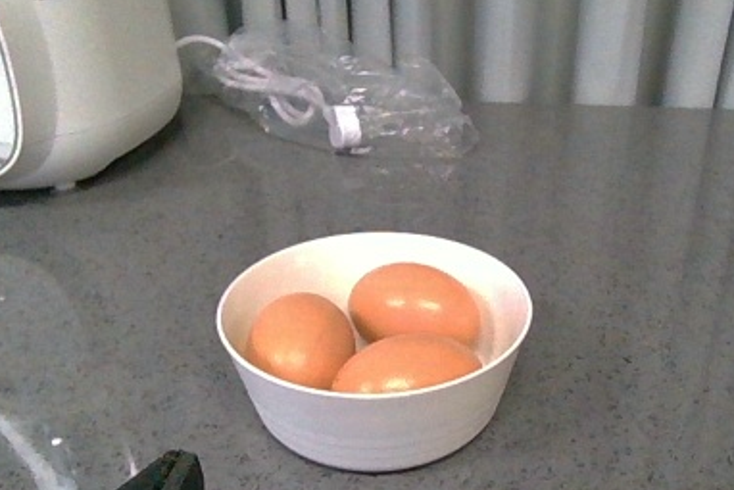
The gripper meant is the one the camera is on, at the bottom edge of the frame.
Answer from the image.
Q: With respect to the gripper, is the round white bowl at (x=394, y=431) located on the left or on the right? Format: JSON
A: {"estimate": "left"}
